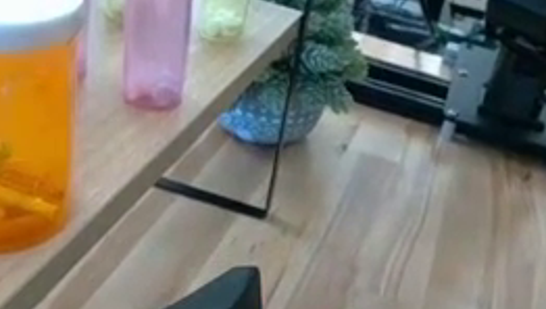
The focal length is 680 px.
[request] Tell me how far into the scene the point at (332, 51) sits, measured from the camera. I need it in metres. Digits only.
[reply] 0.491
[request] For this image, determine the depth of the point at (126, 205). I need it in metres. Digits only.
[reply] 0.232
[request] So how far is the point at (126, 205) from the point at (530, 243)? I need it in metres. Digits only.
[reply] 0.360
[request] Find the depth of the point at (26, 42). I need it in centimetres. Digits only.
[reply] 16.2
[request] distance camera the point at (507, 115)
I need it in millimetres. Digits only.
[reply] 617
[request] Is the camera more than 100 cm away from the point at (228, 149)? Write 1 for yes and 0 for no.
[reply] 0
